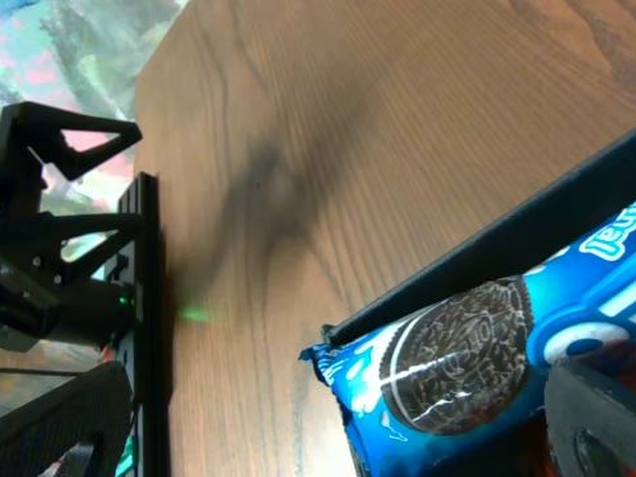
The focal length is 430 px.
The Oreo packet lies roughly 0.03 metres from the fingertips.
